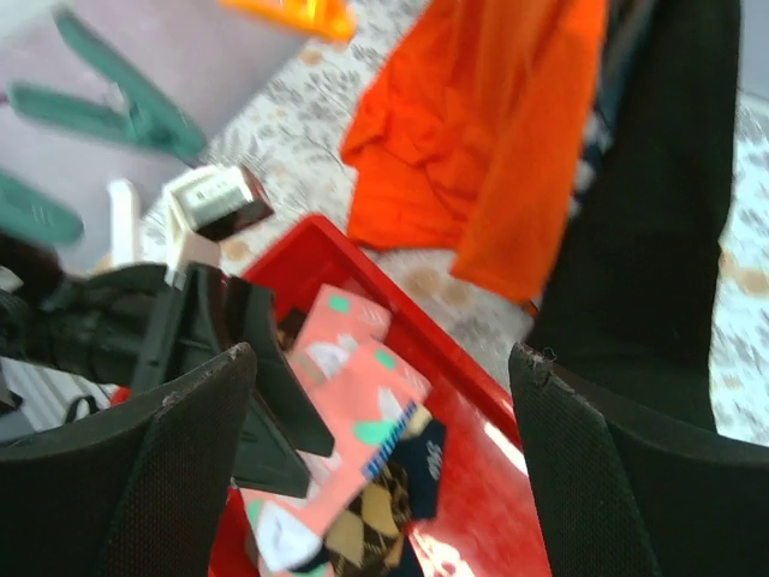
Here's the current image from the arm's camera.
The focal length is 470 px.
Question: Is the teal clip at (33, 219) right of the gripper or left of it?
Answer: left

Question: Is the orange shirt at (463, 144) right of the gripper or left of it?
Answer: right

Question: Along the approach direction, how far must the gripper still advance to reach the orange shirt (mm)? Leave out the unit.
Answer: 353

Question: Along the gripper's forward direction, how far do the fingertips have left to the teal clip at (33, 219) (mm)? Leave out the unit.
Answer: 80

